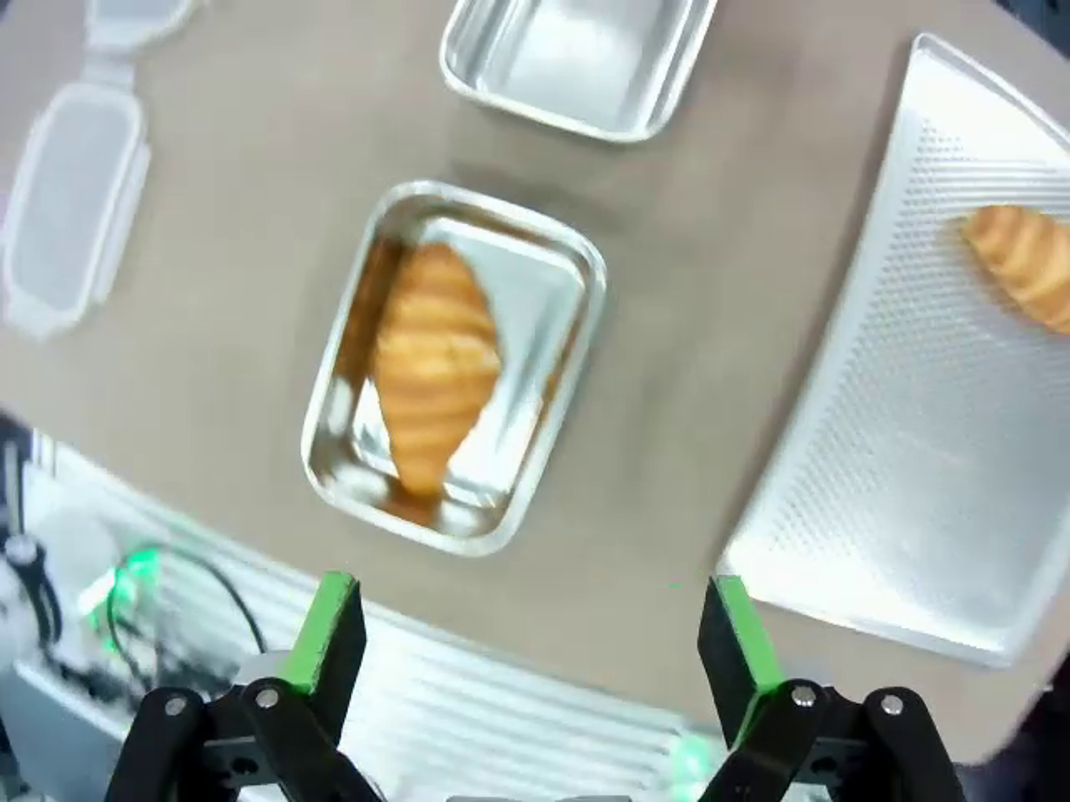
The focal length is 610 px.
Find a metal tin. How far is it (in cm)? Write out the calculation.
Position in the image: (540, 271)
Edges: (393, 530), (507, 204)
Span in pixels = sqrt((507 - 393)^2 + (530 - 204)^2) = 345 px
Physical span ≈ 18.6 cm
Depth = focal length * physical span / span in pixels = 610 * 18.6 / 345 = 32.9 cm
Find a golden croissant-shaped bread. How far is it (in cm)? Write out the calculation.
Position in the image: (437, 366)
Edges: (416, 250), (452, 456)
Span in pixels = sqrt((452 - 416)^2 + (456 - 250)^2) = 209 px
Physical span ≈ 12.0 cm
Depth = focal length * physical span / span in pixels = 610 * 12.0 / 209 = 35.0 cm
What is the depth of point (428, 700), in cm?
57.8
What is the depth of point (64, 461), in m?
0.553
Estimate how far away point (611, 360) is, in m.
0.359
